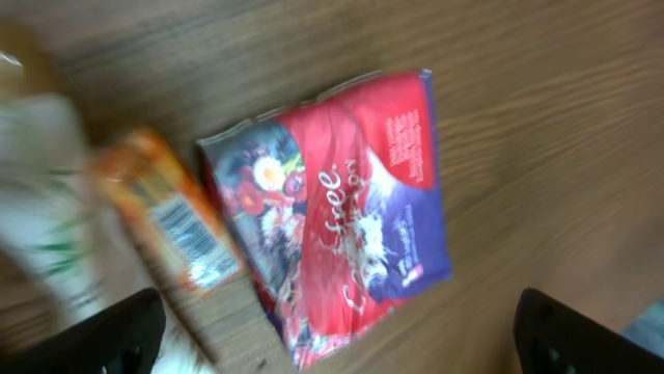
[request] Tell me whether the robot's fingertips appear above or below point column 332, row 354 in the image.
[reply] Above.
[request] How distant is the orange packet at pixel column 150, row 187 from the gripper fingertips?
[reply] 7.8 centimeters.
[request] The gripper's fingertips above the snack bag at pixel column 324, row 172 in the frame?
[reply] No.
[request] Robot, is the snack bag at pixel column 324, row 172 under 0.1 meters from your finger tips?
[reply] Yes.
